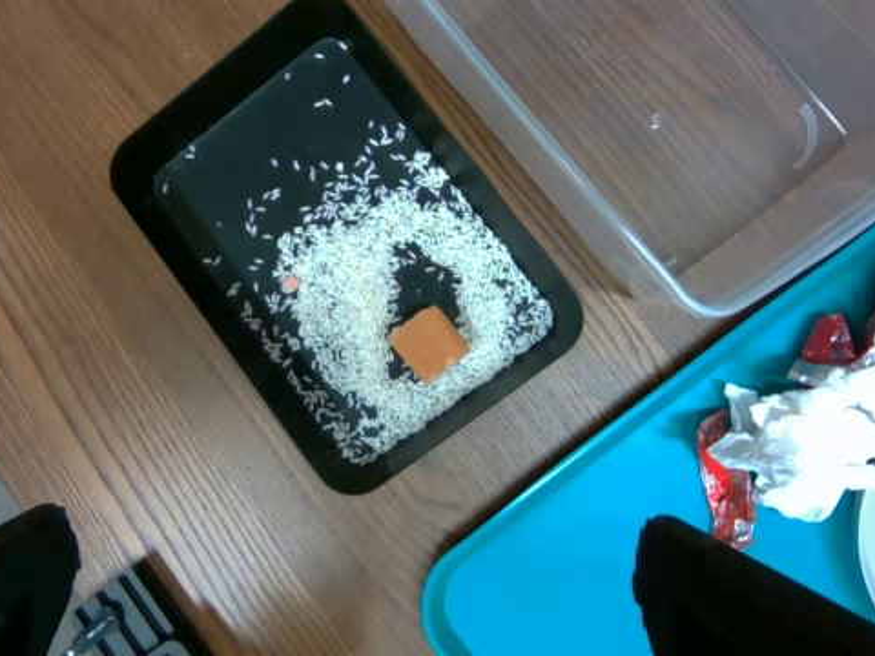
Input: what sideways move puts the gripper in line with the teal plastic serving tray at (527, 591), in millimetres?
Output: right by 110 millimetres
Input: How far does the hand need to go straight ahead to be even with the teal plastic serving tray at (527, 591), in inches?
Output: 7.8 inches
